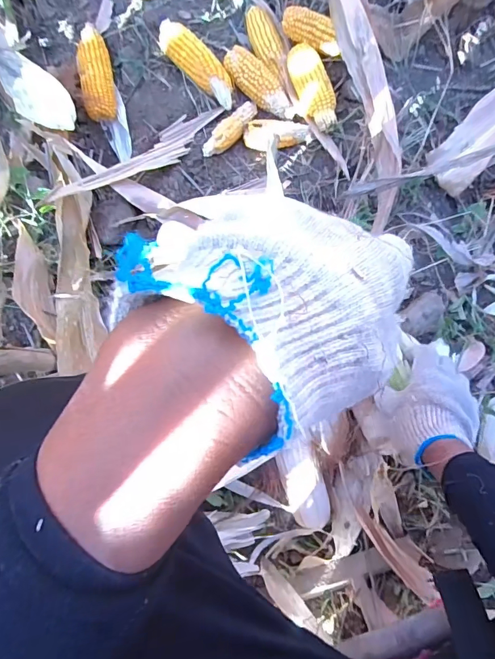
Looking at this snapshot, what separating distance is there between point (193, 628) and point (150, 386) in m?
0.172

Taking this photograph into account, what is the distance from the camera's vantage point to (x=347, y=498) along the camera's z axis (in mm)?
568

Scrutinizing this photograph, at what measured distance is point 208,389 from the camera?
0.370 ft

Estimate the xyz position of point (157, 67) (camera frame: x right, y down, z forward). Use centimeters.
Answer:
(-15.1, -43.9, 70.2)

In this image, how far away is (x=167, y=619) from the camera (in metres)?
0.200

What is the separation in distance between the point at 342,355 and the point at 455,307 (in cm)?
53.5

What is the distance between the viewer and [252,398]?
116mm

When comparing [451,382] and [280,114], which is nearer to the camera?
[451,382]

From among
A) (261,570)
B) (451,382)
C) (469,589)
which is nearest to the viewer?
(469,589)

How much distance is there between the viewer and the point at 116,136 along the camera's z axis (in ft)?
2.368

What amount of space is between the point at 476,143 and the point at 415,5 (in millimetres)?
257

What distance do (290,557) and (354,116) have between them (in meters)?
0.656

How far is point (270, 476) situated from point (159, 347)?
1.624ft

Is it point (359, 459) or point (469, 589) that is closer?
point (469, 589)

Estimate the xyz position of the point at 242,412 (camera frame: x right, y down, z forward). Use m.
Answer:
(-0.001, 0.022, 0.114)

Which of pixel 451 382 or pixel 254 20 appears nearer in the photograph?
pixel 451 382

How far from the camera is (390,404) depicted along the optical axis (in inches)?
17.97

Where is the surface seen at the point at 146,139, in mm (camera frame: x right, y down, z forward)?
(-165, -311, 685)

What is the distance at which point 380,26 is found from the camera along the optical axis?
0.637m

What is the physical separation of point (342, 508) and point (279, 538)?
95 millimetres

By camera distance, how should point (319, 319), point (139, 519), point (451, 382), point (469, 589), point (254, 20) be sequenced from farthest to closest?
point (254, 20)
point (451, 382)
point (469, 589)
point (319, 319)
point (139, 519)

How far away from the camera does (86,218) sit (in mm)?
649

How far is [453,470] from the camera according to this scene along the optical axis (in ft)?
1.218
